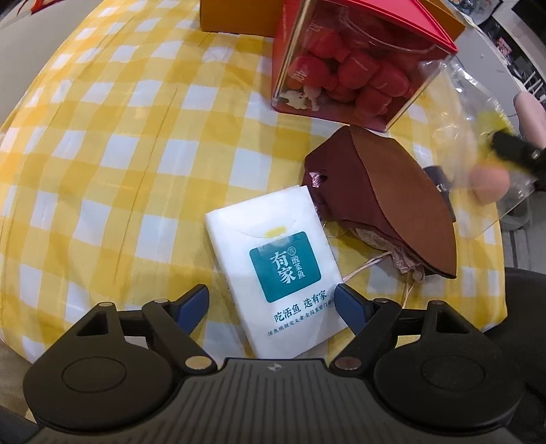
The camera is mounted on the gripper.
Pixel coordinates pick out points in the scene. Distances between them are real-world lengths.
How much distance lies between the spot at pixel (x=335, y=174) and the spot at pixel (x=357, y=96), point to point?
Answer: My estimate is 7.6cm.
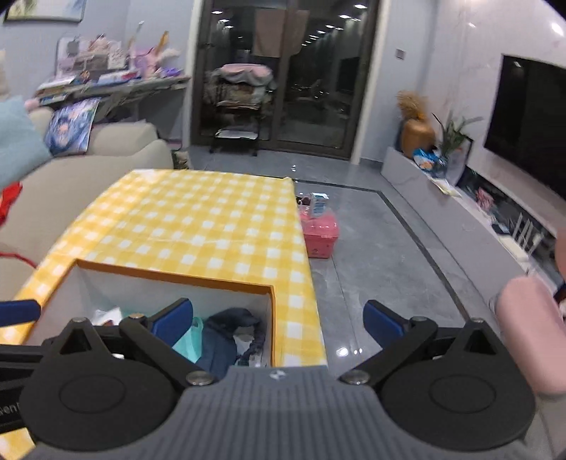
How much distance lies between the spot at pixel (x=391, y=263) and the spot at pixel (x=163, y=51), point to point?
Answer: My estimate is 249.2cm.
